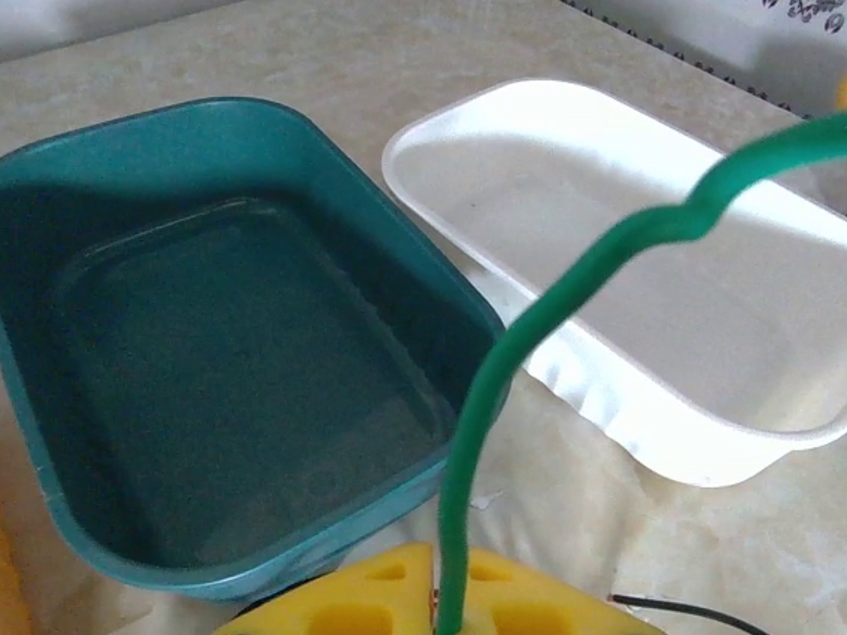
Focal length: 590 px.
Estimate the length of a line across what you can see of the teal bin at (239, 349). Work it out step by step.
True size: about 16.3 cm
Edges: (17, 413), (453, 268)
Apparent size = sqrt((453 - 17)^2 + (413 - 268)^2) = 459 px
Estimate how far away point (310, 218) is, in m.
0.33
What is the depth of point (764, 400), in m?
0.29
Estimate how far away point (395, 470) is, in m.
0.26
